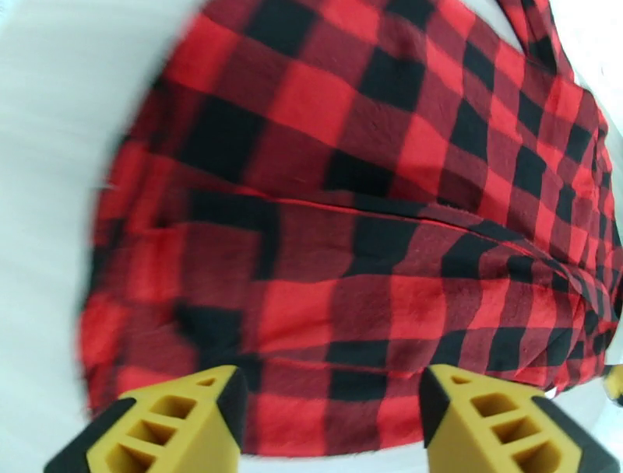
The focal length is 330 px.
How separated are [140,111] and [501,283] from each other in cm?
27.3

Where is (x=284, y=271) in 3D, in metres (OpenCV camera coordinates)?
(-0.019, 0.021, 0.167)

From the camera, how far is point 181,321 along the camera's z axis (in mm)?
147

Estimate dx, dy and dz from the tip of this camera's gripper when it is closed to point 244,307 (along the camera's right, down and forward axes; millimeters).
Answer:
(-42, -9, 69)

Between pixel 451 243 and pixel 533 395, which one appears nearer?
pixel 533 395

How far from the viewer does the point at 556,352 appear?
240 millimetres

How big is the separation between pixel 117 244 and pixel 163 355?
60 mm

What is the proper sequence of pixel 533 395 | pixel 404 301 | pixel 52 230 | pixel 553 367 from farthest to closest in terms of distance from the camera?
pixel 553 367
pixel 404 301
pixel 52 230
pixel 533 395

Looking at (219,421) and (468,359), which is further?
(468,359)

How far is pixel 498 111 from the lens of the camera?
0.780ft

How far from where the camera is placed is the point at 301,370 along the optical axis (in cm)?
17.0

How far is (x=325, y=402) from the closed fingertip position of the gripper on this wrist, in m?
0.099

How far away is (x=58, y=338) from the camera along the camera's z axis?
118 mm

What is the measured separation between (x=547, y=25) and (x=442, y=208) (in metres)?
0.302

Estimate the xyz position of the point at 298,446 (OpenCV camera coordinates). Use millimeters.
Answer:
(-15, 131, 165)

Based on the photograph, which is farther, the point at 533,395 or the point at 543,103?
the point at 543,103

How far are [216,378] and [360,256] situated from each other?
119mm

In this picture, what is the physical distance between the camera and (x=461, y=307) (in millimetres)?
213

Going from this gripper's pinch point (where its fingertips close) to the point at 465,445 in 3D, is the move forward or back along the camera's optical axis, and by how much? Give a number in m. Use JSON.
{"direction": "back", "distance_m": 0.035}

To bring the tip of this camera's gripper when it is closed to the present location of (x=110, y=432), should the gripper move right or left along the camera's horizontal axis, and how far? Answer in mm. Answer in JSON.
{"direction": "left", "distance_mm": 47}

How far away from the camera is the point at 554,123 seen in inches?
10.28

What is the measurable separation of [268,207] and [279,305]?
5.1 centimetres

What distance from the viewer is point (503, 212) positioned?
0.767 ft

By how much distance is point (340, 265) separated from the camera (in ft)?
0.586

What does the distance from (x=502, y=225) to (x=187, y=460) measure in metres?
0.255

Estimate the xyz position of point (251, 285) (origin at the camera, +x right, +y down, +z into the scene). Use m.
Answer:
(-0.036, 0.028, 0.160)

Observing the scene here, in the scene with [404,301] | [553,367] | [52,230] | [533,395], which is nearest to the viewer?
[533,395]
